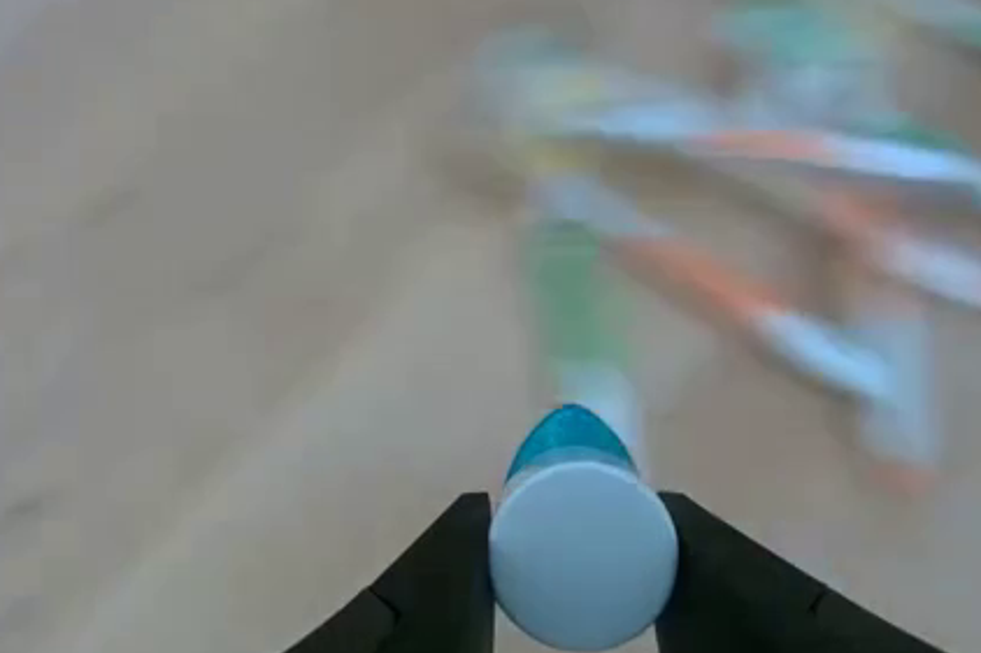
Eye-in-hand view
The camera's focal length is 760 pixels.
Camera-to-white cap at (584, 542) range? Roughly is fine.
About 9 cm

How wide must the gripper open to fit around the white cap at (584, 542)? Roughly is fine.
About 2 cm

